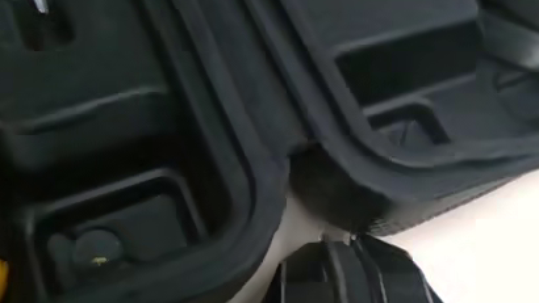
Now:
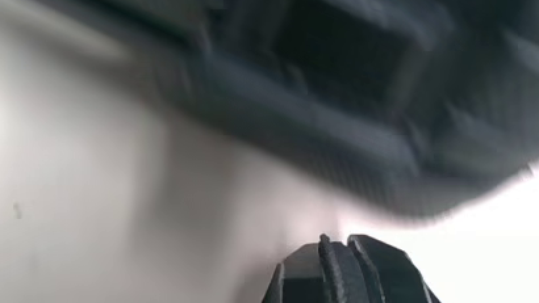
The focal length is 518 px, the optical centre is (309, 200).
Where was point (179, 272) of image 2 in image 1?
out of view
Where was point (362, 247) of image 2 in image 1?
on the gripper
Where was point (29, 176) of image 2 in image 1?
out of view
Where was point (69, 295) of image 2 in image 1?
out of view
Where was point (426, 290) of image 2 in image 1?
on the gripper
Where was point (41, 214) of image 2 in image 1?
out of view
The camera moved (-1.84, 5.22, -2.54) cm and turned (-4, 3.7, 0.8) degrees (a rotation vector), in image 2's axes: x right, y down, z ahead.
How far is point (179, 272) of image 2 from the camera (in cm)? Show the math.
Match in image 1: out of view, so can't triangulate
Estimated depth ≈ 9.1 cm
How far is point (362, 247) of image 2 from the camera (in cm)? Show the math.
Match in image 1: it moves with the camera, so can't triangulate
Estimated depth ≈ 8.4 cm
